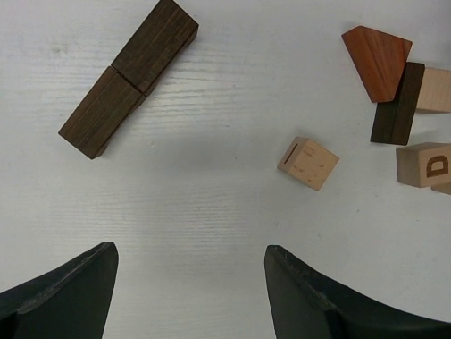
**If the red-brown wedge and the long dark brown block near (x=129, y=76) swapped places, would the red-brown wedge end up farther left in the picture?**
yes

**Scanning the photo bottom row first and moving up, which gets encountered earlier, the lone pale cube near (x=308, y=163) or the long dark brown block near (x=129, y=76)?**
the lone pale cube

**Name the side of the lone pale cube near (x=308, y=163) where the long dark brown block near (x=129, y=76) isn't, right or left.**
right

**Moving sideways at a steady speed, the red-brown wedge would exit the picture quickest by heading which way, right or left?**
right

